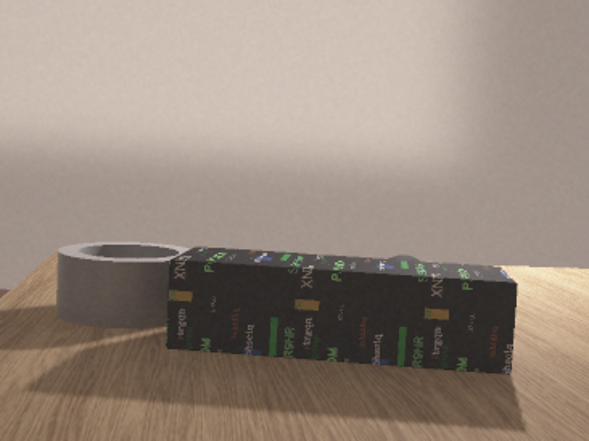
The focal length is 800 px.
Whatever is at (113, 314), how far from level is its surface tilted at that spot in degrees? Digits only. 90
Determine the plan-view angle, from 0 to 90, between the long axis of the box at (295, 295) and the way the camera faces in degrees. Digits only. 84
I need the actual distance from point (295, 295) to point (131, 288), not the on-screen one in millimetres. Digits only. 131
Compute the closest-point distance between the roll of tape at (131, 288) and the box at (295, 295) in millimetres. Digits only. 10
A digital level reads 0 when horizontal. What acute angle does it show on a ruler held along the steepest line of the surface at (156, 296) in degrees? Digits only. 90
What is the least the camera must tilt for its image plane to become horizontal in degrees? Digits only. 84
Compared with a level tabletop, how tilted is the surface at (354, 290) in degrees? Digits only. 90
